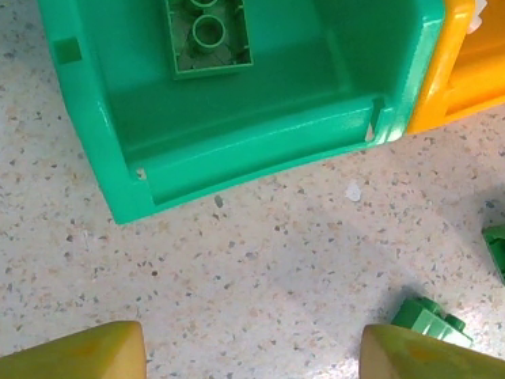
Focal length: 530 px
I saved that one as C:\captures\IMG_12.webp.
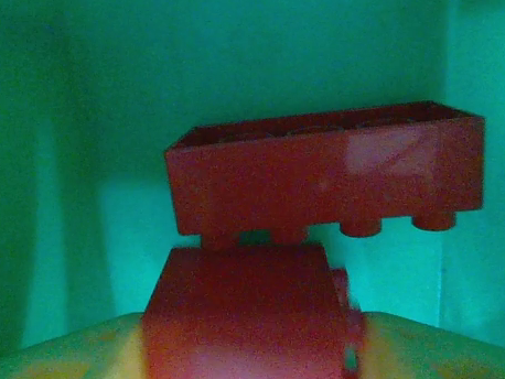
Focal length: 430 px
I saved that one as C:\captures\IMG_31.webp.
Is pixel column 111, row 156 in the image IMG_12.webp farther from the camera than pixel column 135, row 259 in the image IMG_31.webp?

Yes

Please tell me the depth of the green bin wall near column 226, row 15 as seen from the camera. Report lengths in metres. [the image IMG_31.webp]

Around 0.11 m

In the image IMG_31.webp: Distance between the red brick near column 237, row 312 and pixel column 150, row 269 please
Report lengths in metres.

Around 0.05 m

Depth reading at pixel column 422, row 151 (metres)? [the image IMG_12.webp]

Around 0.25 m

